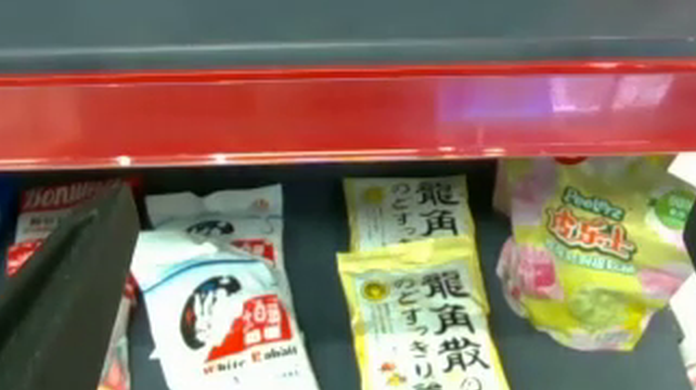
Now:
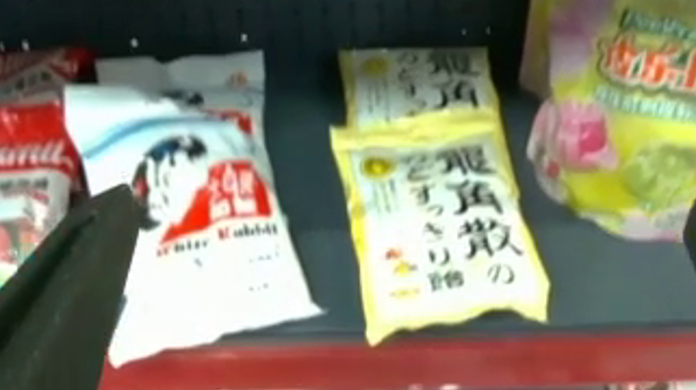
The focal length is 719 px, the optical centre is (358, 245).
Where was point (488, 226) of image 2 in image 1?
[462, 344]
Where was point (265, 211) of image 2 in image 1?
[287, 335]
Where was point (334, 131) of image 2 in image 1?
[340, 255]
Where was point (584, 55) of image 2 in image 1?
[536, 216]
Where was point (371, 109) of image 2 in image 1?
[370, 235]
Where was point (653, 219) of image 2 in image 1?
[594, 336]
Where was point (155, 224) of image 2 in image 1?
[200, 344]
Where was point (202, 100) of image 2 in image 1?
[233, 229]
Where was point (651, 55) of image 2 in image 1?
[585, 225]
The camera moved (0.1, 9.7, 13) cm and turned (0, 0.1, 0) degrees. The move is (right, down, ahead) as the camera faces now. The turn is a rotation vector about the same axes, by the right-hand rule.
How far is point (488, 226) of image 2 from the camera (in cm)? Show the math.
In image 1: (462, 344)
Lens distortion: small
With the camera's turn undone = (462, 344) rotated by (0, -0.1, 0) degrees = (461, 344)
Parallax in y = 344 - 226 = 118 px
Pixels from centre = 344 - 245 = 99 px
Depth = (focal length * move down - pixels from centre * move ahead) / parallax = (719 * 9.7 - 99 * 13) / 118 = (6974.3 - 1287) / 118 = 5687.3 / 118 = 48.2 cm
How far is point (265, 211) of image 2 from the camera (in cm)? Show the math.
In image 1: (287, 335)
Lens distortion: small
With the camera's turn undone = (287, 335) rotated by (0, -0.1, 0) degrees = (286, 335)
Parallax in y = 335 - 211 = 124 px
Pixels from centre = 335 - 245 = 90 px
Depth = (focal length * move down - pixels from centre * move ahead) / parallax = (719 * 9.7 - 90 * 13) / 124 = (6974.3 - 1170) / 124 = 5804.3 / 124 = 46.8 cm
